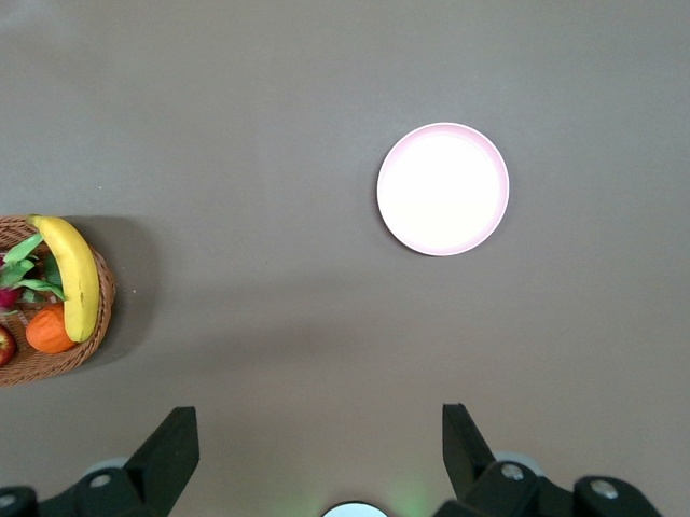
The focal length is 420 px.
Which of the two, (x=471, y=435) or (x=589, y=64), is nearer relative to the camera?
(x=471, y=435)

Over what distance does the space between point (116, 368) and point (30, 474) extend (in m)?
0.26

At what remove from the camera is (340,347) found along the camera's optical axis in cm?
68.2

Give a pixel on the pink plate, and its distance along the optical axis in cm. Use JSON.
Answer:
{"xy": [443, 190], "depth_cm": 63.7}

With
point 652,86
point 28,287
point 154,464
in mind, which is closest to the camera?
point 154,464

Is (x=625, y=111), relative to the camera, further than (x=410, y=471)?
No

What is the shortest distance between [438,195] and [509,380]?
328 mm

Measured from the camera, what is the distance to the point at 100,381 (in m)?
0.70

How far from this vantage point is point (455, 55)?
0.62 meters

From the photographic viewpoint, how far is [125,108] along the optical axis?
2.088 ft

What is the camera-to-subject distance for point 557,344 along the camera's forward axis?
67.5cm

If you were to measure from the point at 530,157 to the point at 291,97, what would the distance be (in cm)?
37.6

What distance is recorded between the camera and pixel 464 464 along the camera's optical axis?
120 mm

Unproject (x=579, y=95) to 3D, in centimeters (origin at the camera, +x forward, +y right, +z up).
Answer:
(62.2, 34.9, 24.8)

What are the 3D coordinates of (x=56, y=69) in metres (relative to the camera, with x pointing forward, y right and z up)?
(0.630, -0.444, 0.291)

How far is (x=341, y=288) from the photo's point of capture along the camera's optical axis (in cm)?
66.9

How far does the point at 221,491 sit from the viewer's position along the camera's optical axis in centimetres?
72.1

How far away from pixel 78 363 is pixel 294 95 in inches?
20.59
